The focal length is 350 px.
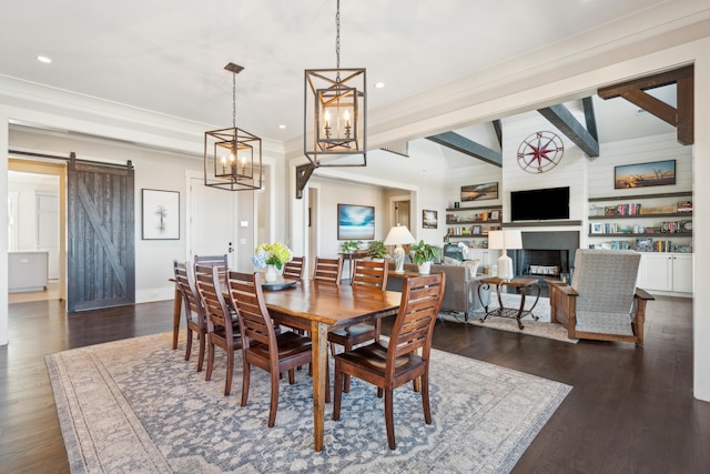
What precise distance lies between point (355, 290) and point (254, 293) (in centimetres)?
105

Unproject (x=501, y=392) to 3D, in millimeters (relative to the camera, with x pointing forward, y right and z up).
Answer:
(2477, 1049, -1109)

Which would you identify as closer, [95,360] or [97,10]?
[97,10]

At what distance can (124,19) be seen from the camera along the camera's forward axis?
2.61 m

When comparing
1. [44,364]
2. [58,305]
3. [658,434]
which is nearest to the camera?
[658,434]

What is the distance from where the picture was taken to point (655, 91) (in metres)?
5.98

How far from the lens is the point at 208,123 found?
4973 millimetres

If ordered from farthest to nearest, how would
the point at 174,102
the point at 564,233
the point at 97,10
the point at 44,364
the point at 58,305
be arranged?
the point at 564,233 > the point at 58,305 > the point at 174,102 > the point at 44,364 > the point at 97,10

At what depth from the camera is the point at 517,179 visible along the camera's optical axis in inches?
312

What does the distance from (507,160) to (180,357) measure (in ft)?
25.1

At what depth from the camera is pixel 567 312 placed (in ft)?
12.4

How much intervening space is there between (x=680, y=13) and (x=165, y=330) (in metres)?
5.53

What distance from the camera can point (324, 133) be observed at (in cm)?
232

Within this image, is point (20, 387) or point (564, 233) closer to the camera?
point (20, 387)

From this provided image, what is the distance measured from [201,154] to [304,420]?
4.48 meters

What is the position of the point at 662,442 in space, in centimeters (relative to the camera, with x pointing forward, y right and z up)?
(189, 167, -112)

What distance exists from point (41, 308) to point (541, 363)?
6836 mm

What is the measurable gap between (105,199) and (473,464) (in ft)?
19.8

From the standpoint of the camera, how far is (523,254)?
805cm

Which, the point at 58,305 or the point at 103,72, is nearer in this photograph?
the point at 103,72

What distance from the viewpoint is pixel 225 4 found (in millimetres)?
2451

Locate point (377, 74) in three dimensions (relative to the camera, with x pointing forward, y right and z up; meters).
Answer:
(3.51, 0.23, 1.64)

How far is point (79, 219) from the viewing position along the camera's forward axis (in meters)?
5.18
